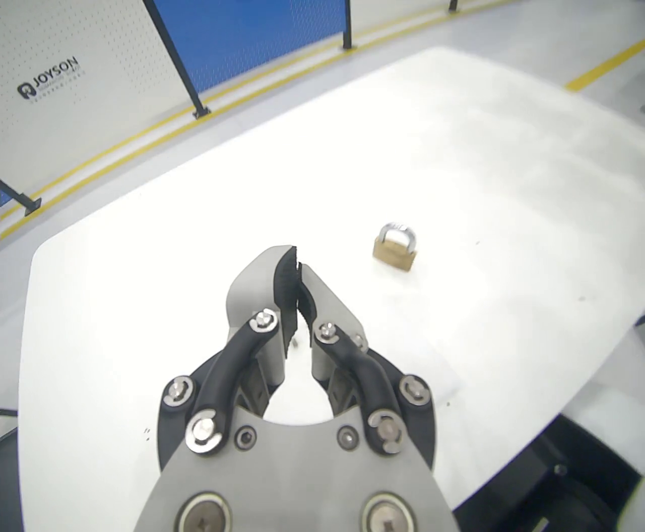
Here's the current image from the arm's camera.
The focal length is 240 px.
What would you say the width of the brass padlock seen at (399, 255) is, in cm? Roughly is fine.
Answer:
4cm
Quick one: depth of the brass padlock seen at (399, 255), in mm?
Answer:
254mm
